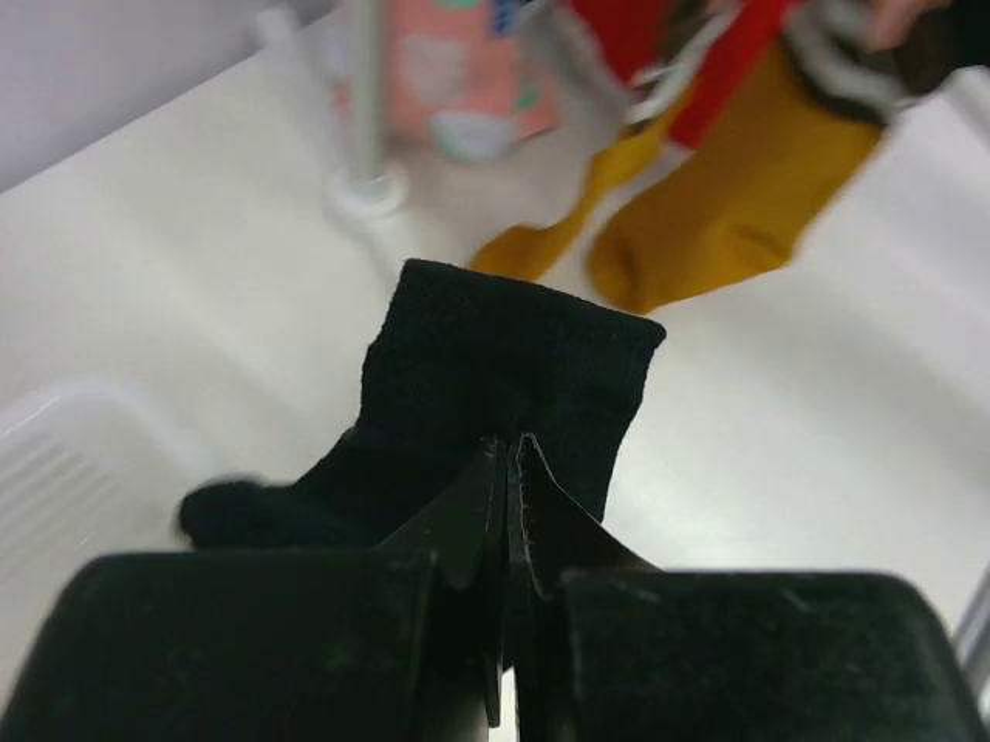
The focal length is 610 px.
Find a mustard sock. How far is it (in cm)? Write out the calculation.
Pixel: (723, 220)
Opposite edges: (686, 162), (789, 257)
Size in the image = √((789 − 686)² + (257 − 162)²) = 140 px
True size ≈ 7.0 cm
Distance = focal length × true size ÷ size in the image = 610 × 7.0 ÷ 140 = 30.5 cm
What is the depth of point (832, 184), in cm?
24.0
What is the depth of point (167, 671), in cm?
3.1
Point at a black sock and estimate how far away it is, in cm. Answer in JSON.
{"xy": [475, 356], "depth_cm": 14.4}
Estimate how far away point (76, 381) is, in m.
0.393
